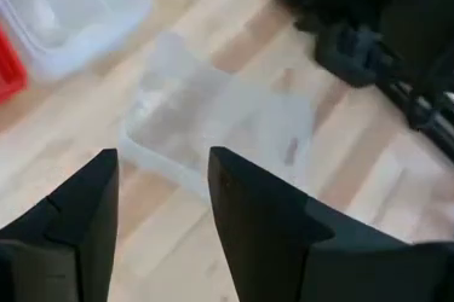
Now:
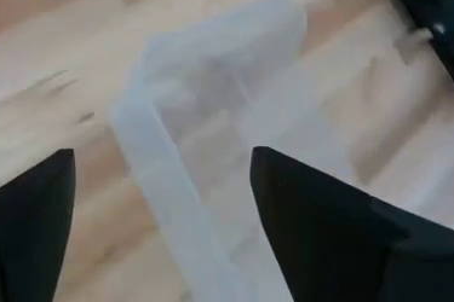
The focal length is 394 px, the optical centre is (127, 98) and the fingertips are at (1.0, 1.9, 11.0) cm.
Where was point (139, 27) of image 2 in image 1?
[112, 89]
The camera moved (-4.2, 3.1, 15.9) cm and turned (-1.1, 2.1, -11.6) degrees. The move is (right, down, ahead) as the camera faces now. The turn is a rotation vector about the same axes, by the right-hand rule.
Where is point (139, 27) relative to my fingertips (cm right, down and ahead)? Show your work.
Same point in image 1: (112, 89)
Lens distortion: small
Without the rotation = (112, 89) rotated by (1.1, -2.1, 11.6) degrees = (100, 77)
Disparity in y = 77 − 27 = 50 px
Pixels from centre = 77 − 98 = -21 px
Depth = (focal length × move down − pixels from centre × move ahead) / disparity = (394 × 3.1 − (-21) × 15.9) / 50 = (1221.4 − (-333.9)) / 50 = 1555.3 / 50 = 31.1 cm
Right of the camera = (x − centre x) × depth / focal length = (139 − 127) × 31.1 / 394 = 0.9 cm
Down from the camera = (y − centre y) × depth / focal length = (27 − 98) × 31.1 / 394 = -5.6 cm
From the fingertips = (right, down, depth) − fingertips = (0.9, -5.6, 31.1) − (1.0, 1.9, 11.0) = (-0.1, -7.5, 20.1) cm
Between the fingers? no
